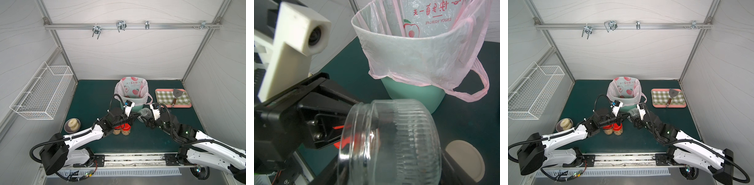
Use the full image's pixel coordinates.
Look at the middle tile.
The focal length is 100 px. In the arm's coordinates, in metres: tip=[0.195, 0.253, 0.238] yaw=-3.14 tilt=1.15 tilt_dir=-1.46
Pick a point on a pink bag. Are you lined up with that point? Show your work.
Pink bag: at (423, 52)
Where the gripper would land if lowered vertically: (391, 149)
Error right in the image ≈ 0.045 m
Error up in the image ≈ 0.101 m
Image right, in the arm's axes = (cos(yaw), sin(yaw)) = (cos(-3.14), sin(-3.14)) = (-1.000, -0.002)
Image up, in the arm's axes = (-sin(yaw), cos(yaw)) = (0.002, -1.000)
Move = error right × image right + error up × image up = 0.045 × (-1.000, -0.002) + 0.101 × (0.002, -1.000) = (-0.045, -0.101) m
Target = tip + move = (0.195, 0.253) + (-0.045, -0.101) = (0.150, 0.152) m
Length of the move = √((-0.045)² + (-0.101)²) = 0.111 m
Lined up (within 0.02 m)? 0.111 ≥ 0.02, so no
